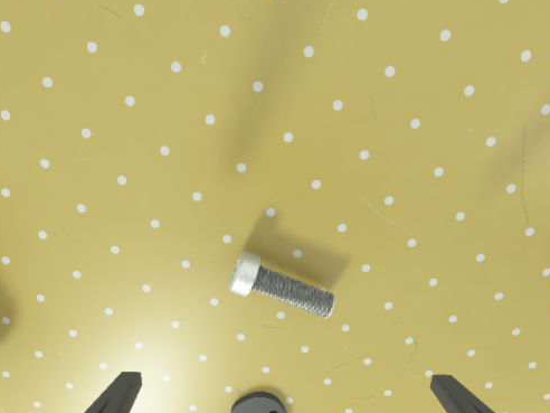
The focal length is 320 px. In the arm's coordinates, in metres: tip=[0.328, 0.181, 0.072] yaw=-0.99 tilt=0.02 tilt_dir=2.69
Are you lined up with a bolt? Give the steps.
Bolt: pixel (278, 287)
Going straight down, the gripper lands at: (280, 302)
Gap right in the picture ≈ -0.001 m
Gap up in the picture ≈ 0.013 m
Picture right, in the arm's axes = (cos(yaw), sin(yaw)) = (cos(-0.99), sin(-0.99)) = (0.549, -0.836)
Picture up, in the arm's axes = (-sin(yaw), cos(yaw)) = (0.836, 0.549)
Move = gap right * picture right + gap up * picture up = -0.001 * (0.549, -0.836) + 0.013 * (0.836, 0.549) = (0.010, 0.008) m
New position = tip + move = (0.328, 0.181) + (0.010, 0.008) = (0.338, 0.189) m
Length of the move = sqrt(0.010^2 + 0.008^2) = 0.013 m
Lined up (within 0.02 m)? 0.013 < 0.02, so yes
